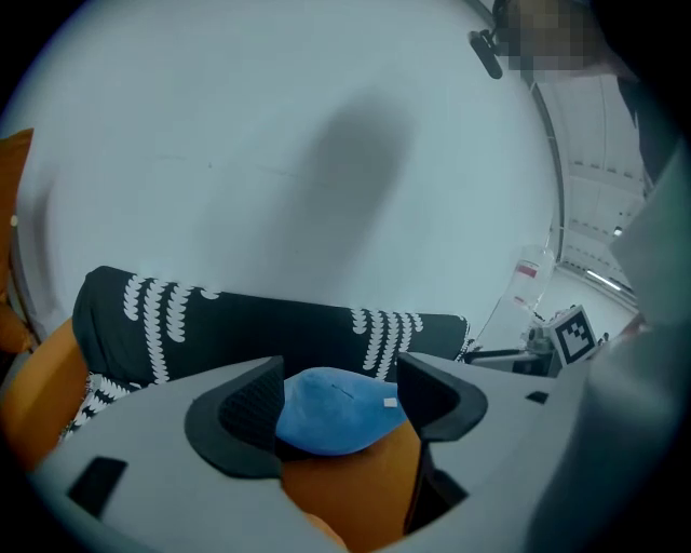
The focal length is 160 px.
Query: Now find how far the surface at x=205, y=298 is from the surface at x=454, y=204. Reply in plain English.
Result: As the crow flies, the surface at x=454, y=204 to the surface at x=205, y=298 is 76.8 cm.
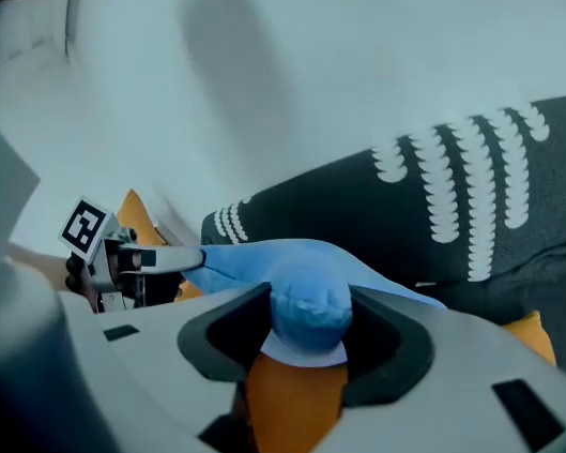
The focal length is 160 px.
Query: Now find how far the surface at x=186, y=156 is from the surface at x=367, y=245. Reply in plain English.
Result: As the crow flies, the surface at x=367, y=245 to the surface at x=186, y=156 is 62.3 cm.
